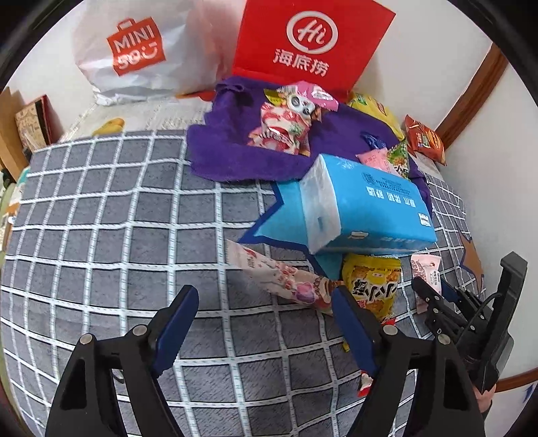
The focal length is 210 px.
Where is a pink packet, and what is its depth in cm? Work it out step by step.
Position in the image: (281, 279)
Edges: (272, 293), (284, 263)
Apparent span = sqrt((284 - 272)^2 + (293 - 263)^2) = 32 px
Physical span ≈ 2.3 cm
Depth = focal length * physical span / apparent span = 210 * 2.3 / 32 = 15.1 cm
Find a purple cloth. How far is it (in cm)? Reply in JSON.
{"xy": [221, 155], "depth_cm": 18.1}
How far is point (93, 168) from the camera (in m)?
0.170
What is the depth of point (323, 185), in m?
0.178
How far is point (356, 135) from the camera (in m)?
0.323
